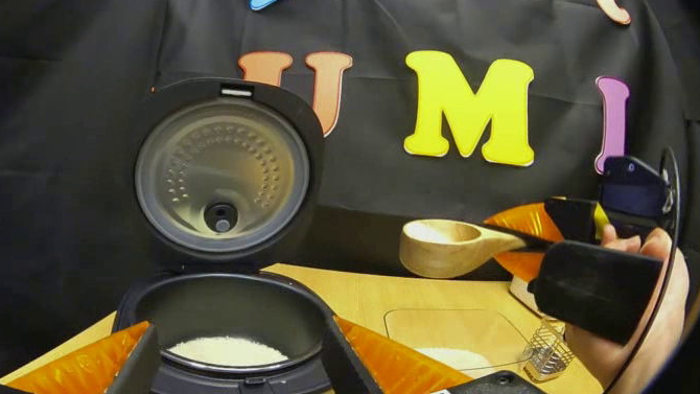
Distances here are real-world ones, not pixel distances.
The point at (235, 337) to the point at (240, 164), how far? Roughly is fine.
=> Roughly 0.24 metres
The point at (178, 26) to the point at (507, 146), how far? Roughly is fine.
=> Roughly 1.02 metres
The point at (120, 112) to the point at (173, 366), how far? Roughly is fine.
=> Roughly 0.87 metres
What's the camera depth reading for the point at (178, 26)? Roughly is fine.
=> Roughly 0.81 metres
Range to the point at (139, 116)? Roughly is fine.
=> Roughly 0.26 metres
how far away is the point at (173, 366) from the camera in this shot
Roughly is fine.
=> Roughly 0.18 metres
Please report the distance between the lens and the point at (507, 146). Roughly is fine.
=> Roughly 0.72 metres
